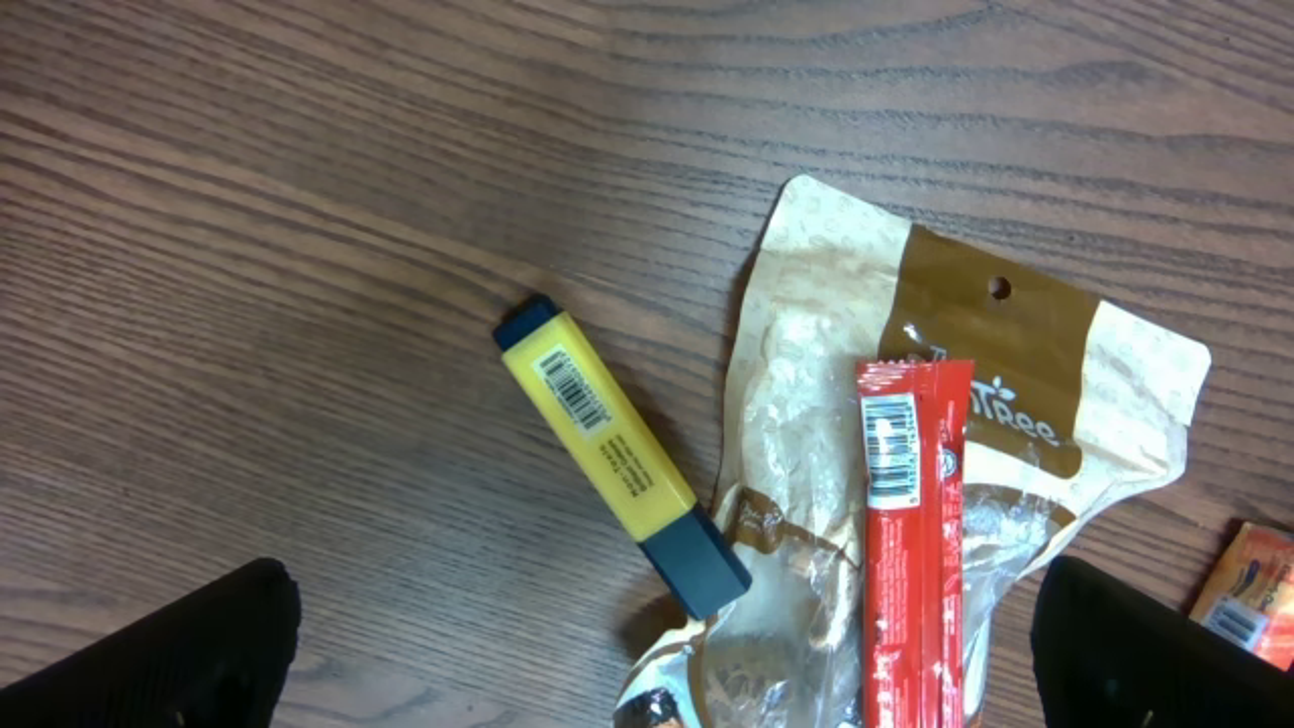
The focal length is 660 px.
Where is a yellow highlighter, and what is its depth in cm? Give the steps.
Location: (550, 356)
Edges: (517, 312), (727, 601)
Size in pixels = √((727 − 517)² + (601 − 312)²) = 357 px
Actual size ≈ 11.6 cm
Depth = focal length × actual size / size in pixels = 660 × 11.6 / 357 = 21.4 cm
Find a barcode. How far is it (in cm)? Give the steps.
Location: (892, 441)
Edges: (888, 397), (896, 506)
Size in pixels = √((896 − 888)² + (506 − 397)²) = 109 px
Actual size ≈ 3.2 cm
Depth = focal length × actual size / size in pixels = 660 × 3.2 / 109 = 19.4 cm
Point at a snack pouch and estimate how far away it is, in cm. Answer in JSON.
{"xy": [870, 290], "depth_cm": 20.5}
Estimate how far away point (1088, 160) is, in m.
0.213
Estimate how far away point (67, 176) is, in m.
0.206
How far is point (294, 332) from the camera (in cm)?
21.8
